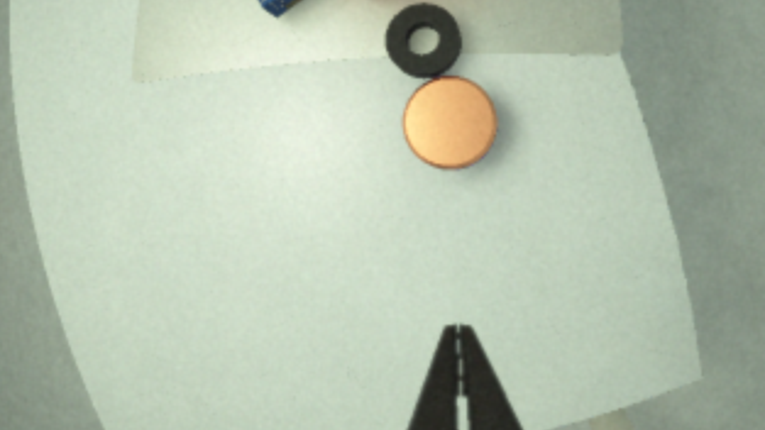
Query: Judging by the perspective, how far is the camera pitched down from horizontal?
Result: Roughly 76 deg.
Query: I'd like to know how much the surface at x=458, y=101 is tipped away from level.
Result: Roughly 0 deg.
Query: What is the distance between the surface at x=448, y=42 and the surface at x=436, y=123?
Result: Roughly 8cm.
